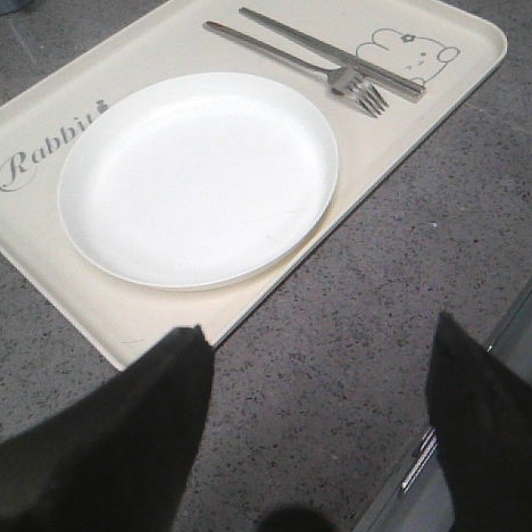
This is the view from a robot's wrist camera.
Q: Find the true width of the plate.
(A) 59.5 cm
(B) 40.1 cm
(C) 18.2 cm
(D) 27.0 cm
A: C
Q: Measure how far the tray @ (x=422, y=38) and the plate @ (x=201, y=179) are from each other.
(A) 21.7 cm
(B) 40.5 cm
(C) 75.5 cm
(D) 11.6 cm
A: A
